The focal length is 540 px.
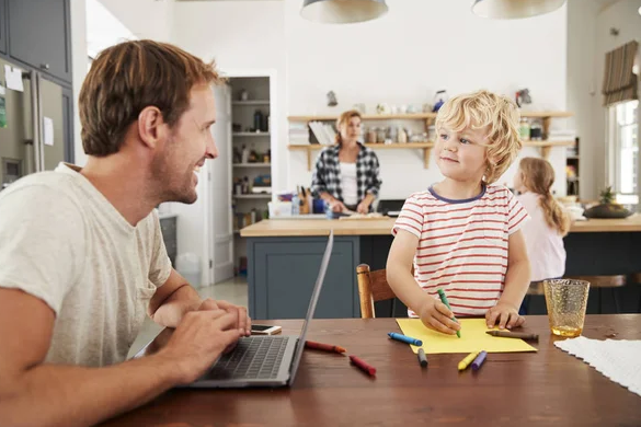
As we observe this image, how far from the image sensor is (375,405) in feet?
2.33

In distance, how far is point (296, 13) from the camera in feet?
18.1

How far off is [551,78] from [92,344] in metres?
5.65

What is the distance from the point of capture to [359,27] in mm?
5519

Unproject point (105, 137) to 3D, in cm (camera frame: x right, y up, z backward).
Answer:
(-33, 12, -83)

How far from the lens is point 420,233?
1.46 m

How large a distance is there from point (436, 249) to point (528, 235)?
4.79 ft

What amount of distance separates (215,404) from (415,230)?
0.85 m

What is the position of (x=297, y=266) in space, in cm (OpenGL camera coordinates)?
(-12, -28, -283)

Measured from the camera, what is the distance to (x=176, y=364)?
73 centimetres

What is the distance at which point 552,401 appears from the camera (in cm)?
72

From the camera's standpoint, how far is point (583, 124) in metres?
8.74

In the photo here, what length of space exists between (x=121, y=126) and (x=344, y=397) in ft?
1.70

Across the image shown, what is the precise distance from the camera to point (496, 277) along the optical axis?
143 cm

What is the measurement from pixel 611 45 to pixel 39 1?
802cm

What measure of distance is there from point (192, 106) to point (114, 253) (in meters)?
0.26

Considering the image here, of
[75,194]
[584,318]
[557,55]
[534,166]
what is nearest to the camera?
[75,194]

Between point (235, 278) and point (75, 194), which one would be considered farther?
point (235, 278)

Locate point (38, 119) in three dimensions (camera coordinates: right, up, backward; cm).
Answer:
(-162, 54, -312)

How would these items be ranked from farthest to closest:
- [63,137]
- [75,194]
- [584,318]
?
[63,137]
[584,318]
[75,194]

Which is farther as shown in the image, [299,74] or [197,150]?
[299,74]

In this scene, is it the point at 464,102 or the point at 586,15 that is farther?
the point at 586,15

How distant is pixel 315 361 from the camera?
2.98 feet
